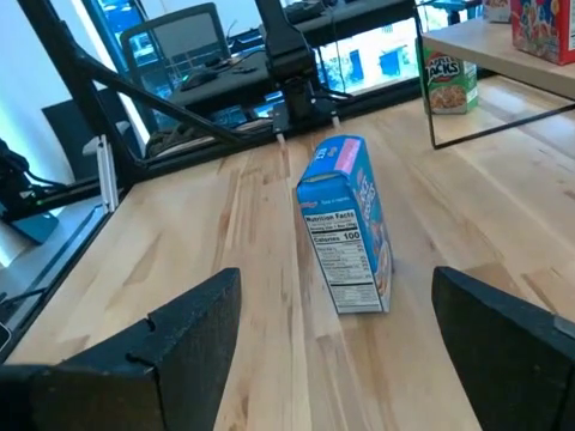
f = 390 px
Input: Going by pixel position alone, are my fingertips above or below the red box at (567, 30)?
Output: Below.
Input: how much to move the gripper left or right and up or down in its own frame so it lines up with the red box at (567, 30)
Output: Right by 14.7 centimetres, then up by 7.9 centimetres.
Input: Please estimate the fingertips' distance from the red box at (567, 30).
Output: 23.1 centimetres.
